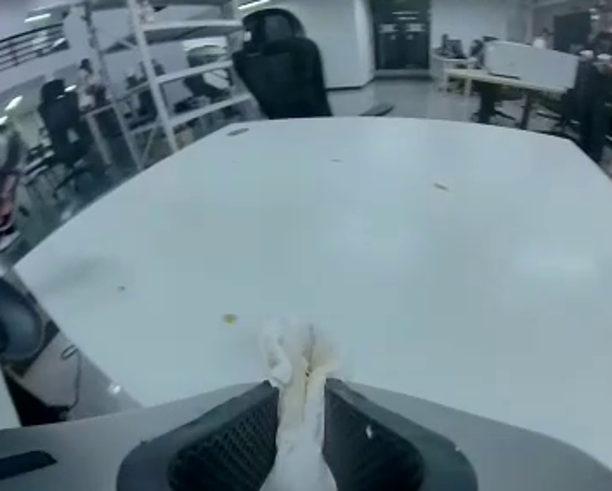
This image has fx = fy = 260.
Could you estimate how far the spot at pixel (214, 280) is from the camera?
0.199 m
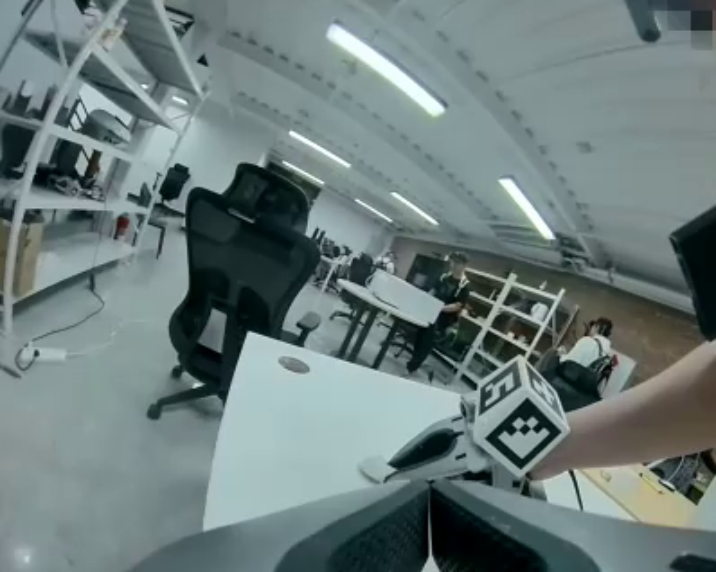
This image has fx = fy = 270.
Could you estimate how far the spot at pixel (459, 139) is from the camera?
3.137 m
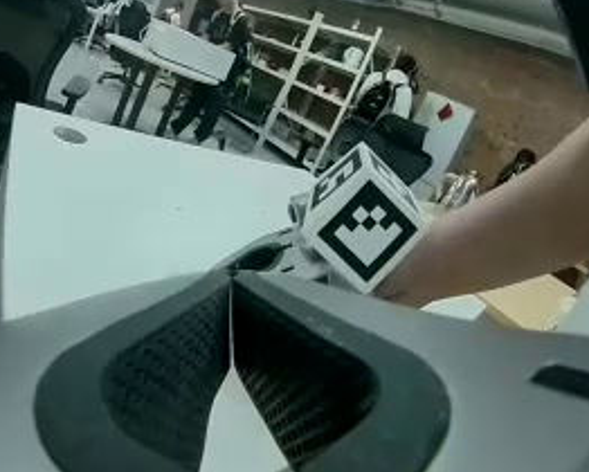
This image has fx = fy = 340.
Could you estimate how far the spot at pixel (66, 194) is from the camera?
0.339 m
